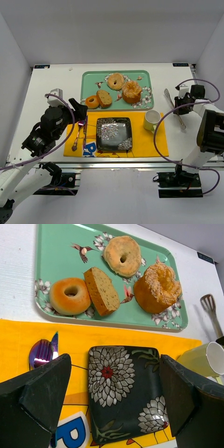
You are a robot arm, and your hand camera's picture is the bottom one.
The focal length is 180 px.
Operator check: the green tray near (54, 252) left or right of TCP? left
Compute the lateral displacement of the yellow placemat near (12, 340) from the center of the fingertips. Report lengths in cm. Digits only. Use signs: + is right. -19.7
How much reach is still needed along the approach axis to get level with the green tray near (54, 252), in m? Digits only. 0.357
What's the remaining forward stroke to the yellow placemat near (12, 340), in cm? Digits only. 12.6
